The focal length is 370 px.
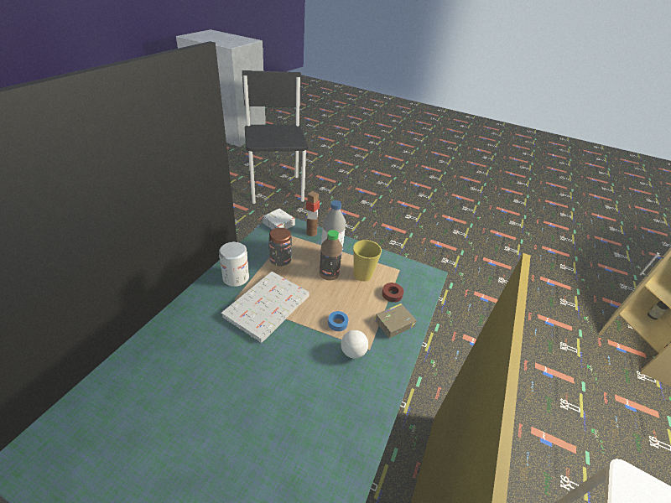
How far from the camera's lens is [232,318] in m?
0.950

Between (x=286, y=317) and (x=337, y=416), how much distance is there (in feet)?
0.957

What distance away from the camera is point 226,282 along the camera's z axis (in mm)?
1053

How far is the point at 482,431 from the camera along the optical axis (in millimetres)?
770

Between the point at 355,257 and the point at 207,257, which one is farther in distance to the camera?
the point at 207,257

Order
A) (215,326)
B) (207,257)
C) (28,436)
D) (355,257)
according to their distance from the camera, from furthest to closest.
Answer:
(207,257), (355,257), (215,326), (28,436)

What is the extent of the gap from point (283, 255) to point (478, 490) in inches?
28.86

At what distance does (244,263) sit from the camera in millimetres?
1026

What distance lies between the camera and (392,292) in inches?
43.10

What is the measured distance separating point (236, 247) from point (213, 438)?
18.79 inches

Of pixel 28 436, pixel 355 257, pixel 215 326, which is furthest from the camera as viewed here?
pixel 355 257

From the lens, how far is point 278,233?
1.094 meters

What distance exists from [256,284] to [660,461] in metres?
1.921

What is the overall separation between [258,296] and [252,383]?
0.250m

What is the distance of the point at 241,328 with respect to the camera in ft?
3.109

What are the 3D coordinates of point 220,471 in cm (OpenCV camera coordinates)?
(-21.7, 41.4, 69.9)

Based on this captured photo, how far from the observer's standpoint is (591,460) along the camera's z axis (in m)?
1.597

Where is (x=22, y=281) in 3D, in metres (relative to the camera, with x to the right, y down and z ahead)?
(-0.697, 0.066, 0.827)

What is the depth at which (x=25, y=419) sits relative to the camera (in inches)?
37.50

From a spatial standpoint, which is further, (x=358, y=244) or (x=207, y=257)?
(x=207, y=257)

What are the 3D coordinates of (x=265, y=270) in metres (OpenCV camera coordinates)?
(-0.211, 0.057, 1.120)

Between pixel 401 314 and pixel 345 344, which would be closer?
pixel 345 344

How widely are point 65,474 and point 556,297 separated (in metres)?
2.536
